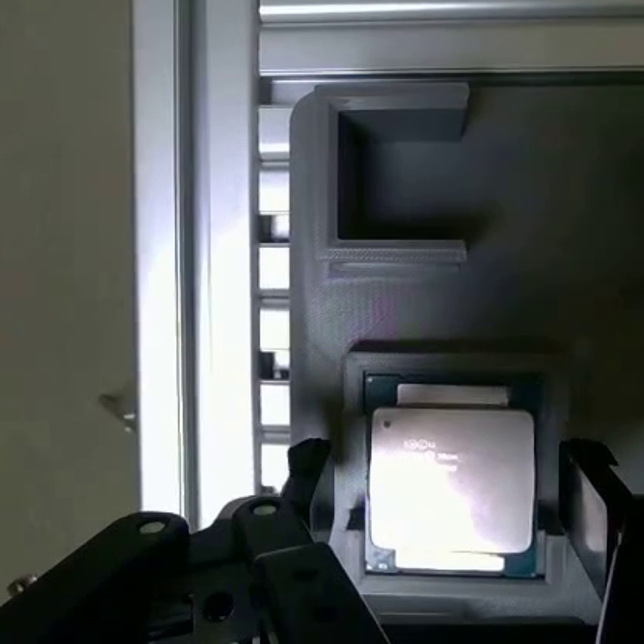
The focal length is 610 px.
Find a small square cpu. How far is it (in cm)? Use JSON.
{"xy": [452, 489], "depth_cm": 15.4}
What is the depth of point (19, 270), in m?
0.872
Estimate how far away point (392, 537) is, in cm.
15.5
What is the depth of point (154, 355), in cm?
18.0
